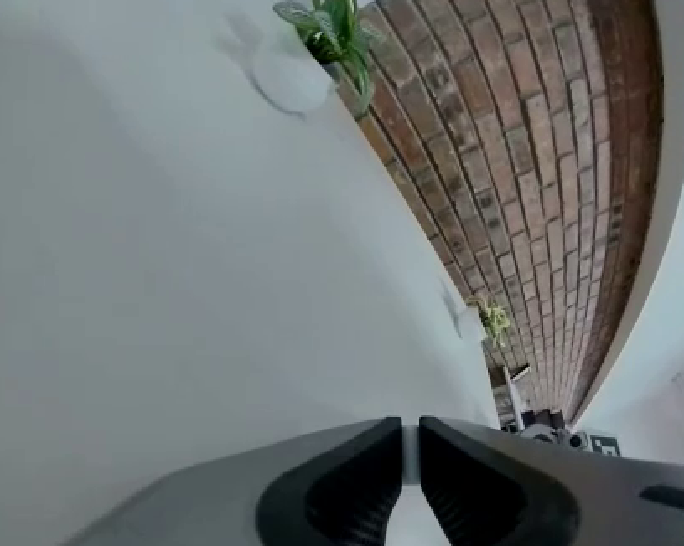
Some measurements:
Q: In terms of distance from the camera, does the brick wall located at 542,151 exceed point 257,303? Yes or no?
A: Yes.
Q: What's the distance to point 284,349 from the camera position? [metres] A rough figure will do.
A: Point 284,349 sits about 0.11 metres away.
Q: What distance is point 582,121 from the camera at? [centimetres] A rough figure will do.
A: Close to 37 centimetres.
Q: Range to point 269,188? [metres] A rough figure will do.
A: I'd say 0.14 metres.
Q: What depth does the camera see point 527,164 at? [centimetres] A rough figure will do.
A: Estimated at 48 centimetres.
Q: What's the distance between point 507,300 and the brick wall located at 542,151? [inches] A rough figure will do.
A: I get 23 inches.
